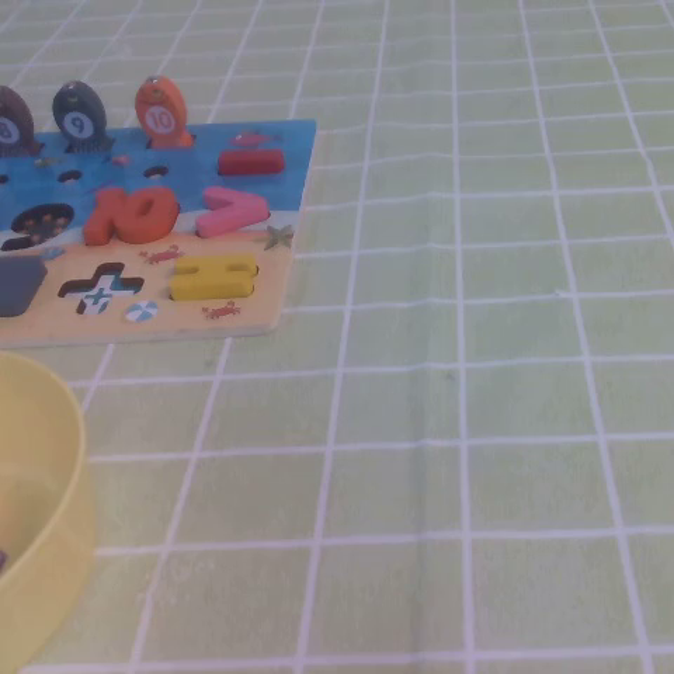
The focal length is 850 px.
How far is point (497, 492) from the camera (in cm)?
27.8
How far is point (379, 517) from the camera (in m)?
0.274
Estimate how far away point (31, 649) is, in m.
0.238
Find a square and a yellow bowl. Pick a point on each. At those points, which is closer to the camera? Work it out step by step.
Square: at (544, 593), depth ≈ 24.9 cm
Yellow bowl: at (45, 490), depth ≈ 28.9 cm
Compare the depths: 24.9 < 28.9
Closer to the camera: square
